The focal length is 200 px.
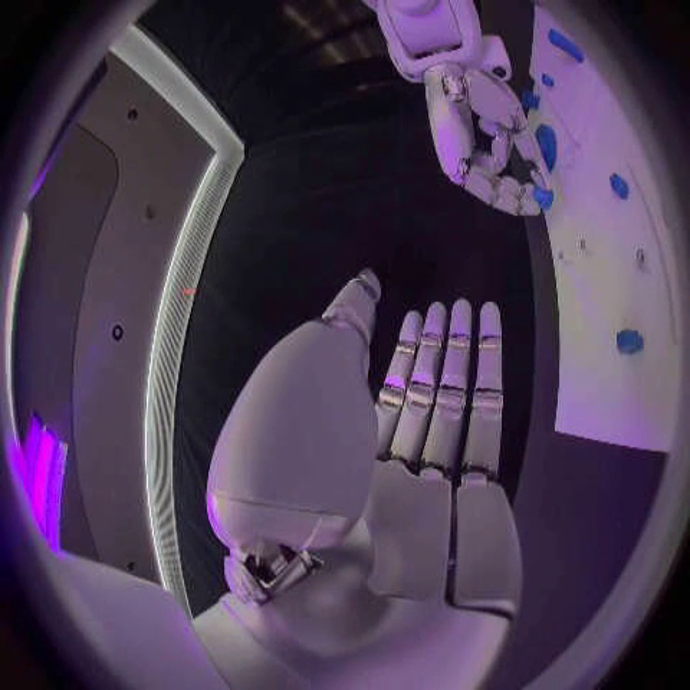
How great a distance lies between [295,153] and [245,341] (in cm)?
98.2

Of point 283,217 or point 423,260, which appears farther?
point 283,217

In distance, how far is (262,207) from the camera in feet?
3.059

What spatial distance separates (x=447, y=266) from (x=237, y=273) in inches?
36.92

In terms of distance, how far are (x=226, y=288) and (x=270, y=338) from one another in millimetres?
421

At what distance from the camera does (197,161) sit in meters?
0.994

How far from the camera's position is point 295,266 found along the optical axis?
2.500 ft

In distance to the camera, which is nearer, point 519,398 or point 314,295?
point 519,398

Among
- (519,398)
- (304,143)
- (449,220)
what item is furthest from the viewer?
(304,143)

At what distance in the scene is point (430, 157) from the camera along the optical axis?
68.9cm

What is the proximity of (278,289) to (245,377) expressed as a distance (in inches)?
12.64

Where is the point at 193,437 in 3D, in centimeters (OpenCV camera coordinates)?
(-78.7, 38.1, 76.5)

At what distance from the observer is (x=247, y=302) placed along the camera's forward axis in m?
0.806

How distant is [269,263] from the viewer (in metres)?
0.813

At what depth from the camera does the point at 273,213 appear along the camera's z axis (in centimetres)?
88.6

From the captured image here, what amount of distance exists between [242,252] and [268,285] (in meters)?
0.304

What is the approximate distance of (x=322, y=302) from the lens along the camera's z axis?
690 mm

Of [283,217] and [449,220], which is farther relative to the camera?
[283,217]

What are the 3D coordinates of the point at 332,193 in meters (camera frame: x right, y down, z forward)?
(-0.066, -0.558, 0.792)

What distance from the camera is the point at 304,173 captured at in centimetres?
89.0

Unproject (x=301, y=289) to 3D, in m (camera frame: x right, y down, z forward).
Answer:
(-0.177, -0.172, 0.730)

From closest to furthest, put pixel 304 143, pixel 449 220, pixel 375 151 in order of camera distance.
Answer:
pixel 449 220 → pixel 375 151 → pixel 304 143

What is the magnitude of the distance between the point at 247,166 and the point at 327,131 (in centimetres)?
67.3
